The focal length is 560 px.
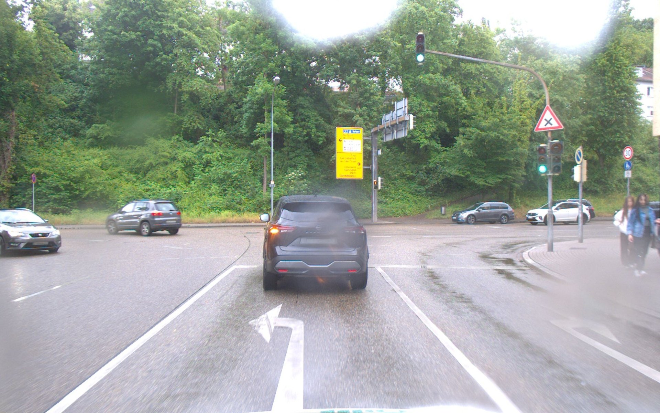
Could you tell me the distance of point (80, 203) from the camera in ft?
131

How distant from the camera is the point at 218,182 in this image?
143 ft

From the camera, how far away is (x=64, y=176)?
130 ft

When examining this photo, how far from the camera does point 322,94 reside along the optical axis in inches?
2242

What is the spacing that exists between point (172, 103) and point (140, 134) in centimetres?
548

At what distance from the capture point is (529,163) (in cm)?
4724

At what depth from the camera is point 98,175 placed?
40.7 m

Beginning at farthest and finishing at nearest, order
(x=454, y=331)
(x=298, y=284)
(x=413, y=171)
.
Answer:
1. (x=413, y=171)
2. (x=298, y=284)
3. (x=454, y=331)

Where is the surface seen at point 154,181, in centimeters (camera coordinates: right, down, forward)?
(-1416, -161, 4333)

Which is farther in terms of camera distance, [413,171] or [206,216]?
[413,171]

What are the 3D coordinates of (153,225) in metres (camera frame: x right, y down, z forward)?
(-8.59, 1.00, 26.16)

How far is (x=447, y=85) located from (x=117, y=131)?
2899cm

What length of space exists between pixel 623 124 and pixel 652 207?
4378 cm

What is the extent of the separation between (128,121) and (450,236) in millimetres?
33536

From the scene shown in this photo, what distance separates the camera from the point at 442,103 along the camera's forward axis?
51.6m

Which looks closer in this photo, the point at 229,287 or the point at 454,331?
the point at 454,331

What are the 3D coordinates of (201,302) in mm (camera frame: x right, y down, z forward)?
(-2071, 1467, 8620)

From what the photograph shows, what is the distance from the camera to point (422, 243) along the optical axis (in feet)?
71.0

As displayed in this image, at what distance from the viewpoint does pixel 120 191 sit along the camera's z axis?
4154cm

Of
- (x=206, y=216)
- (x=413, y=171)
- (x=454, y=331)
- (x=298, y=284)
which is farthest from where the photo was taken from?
(x=413, y=171)

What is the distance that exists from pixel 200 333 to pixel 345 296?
120 inches

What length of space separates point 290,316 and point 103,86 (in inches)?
1768

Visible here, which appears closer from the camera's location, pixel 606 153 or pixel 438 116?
pixel 606 153
